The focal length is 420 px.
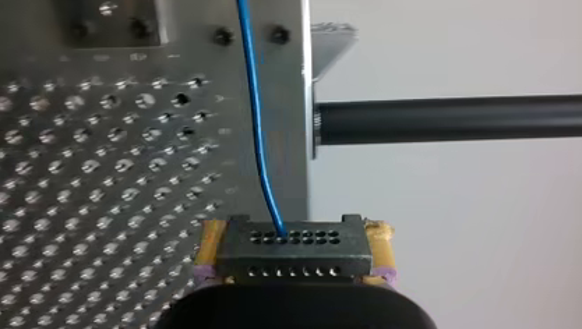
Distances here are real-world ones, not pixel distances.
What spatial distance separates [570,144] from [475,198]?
0.079 m

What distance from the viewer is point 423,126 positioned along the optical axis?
0.285 metres

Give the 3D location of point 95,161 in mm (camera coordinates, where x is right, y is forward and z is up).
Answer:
(-118, 255, 2)

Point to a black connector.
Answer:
(293, 241)

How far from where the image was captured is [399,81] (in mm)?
299

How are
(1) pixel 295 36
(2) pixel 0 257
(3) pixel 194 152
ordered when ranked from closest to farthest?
1. (1) pixel 295 36
2. (3) pixel 194 152
3. (2) pixel 0 257

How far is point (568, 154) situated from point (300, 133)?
0.720 ft

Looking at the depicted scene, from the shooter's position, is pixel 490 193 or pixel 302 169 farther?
pixel 490 193

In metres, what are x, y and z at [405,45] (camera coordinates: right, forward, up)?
(0.079, 0.292, 0.082)

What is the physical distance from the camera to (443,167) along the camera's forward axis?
32.3 cm

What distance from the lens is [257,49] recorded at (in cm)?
23.4

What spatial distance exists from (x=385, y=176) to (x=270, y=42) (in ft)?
0.479

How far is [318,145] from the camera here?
0.289 meters

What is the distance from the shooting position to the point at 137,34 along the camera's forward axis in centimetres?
22.4

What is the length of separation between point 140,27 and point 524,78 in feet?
0.845

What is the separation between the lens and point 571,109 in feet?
0.935

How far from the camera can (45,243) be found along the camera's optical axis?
276 mm

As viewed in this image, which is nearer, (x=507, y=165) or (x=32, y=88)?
(x=32, y=88)
